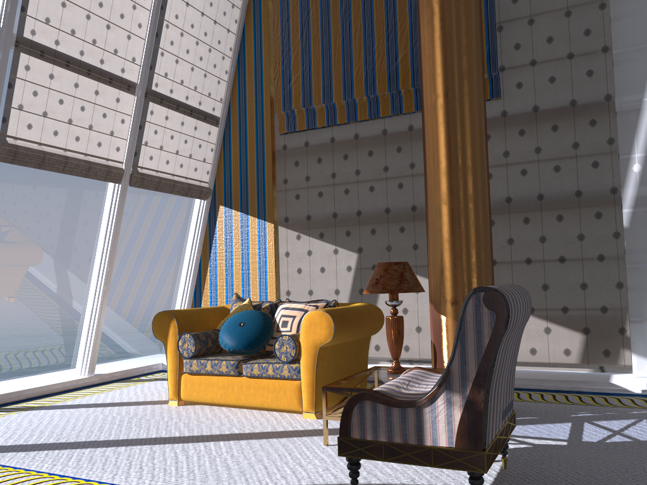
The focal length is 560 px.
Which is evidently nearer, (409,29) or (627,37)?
(627,37)

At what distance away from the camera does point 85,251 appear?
27.9m

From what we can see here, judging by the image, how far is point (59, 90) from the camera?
518 centimetres

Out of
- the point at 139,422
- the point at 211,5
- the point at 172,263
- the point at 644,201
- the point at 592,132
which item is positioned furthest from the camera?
the point at 172,263

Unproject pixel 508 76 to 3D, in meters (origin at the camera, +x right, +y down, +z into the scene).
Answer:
(1.79, -1.79, 5.80)

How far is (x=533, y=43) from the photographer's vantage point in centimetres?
571

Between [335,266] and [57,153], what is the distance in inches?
123

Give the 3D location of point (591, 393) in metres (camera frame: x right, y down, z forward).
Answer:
(2.23, 1.26, 4.88)

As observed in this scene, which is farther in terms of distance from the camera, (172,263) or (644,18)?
(172,263)

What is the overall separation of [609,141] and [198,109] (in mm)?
4599

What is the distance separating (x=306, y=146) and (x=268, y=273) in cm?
163

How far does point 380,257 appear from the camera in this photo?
633cm

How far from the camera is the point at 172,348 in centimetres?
485

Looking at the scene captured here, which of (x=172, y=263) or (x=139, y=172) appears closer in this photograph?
(x=139, y=172)

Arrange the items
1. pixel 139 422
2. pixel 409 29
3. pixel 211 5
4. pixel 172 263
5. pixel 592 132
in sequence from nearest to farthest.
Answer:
1. pixel 139 422
2. pixel 592 132
3. pixel 409 29
4. pixel 211 5
5. pixel 172 263

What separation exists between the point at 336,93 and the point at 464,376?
4.79 metres

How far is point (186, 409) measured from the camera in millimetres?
4666

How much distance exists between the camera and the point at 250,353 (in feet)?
15.3

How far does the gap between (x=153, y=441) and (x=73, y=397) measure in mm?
2088

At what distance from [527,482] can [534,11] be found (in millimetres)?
4757

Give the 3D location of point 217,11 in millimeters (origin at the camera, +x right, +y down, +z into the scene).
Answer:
(-1439, -2881, 6799)

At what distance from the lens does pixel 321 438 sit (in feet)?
12.0

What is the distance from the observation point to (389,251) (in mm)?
6287
